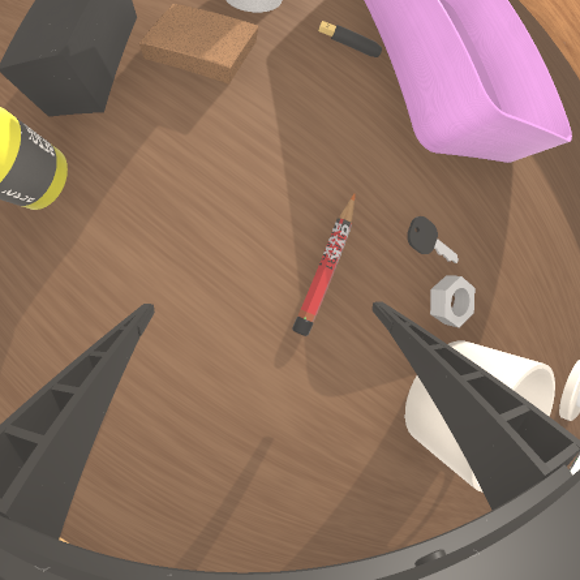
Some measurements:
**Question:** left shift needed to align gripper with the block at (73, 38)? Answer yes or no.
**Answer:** Yes

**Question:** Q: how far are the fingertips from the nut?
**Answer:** 6.2 in

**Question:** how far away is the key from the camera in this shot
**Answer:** 7.2 in

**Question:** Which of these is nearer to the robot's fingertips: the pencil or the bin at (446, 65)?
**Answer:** The pencil

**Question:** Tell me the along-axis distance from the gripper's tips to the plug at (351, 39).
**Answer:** 3.7 in

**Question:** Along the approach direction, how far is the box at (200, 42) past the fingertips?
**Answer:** 2.6 in

